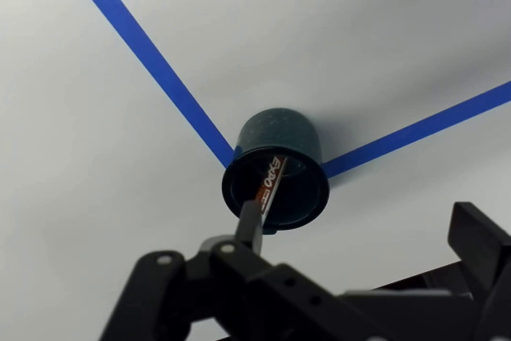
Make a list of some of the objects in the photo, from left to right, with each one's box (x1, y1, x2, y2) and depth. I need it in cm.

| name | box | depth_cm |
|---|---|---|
| blue tape | [93, 0, 233, 167] | 35.8 |
| dark green mug | [222, 108, 329, 234] | 38.5 |

